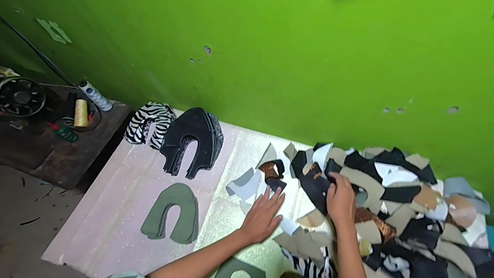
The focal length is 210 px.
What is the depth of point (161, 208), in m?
0.642
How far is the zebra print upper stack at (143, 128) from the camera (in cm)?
80.0
